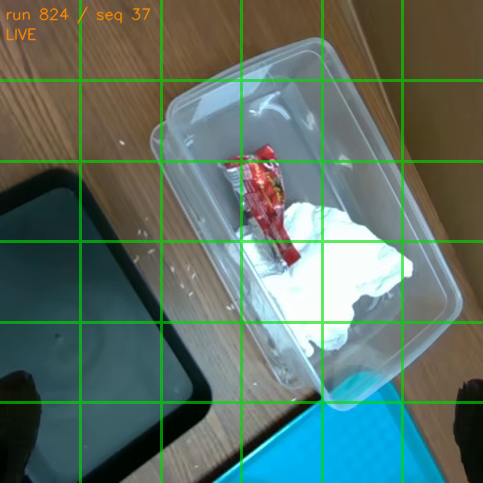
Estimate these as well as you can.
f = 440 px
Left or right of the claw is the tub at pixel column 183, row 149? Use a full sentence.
From the hand's current position, the tub at pixel column 183, row 149 is to the left.

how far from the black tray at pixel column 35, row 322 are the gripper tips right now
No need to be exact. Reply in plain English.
Straight-line range from the fingertips to the black tray at pixel column 35, row 322: 37cm.

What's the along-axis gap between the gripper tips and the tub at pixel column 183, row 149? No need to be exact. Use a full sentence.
In the pointing direction, the distance still to close between the jaws and the tub at pixel column 183, row 149 is 30cm.

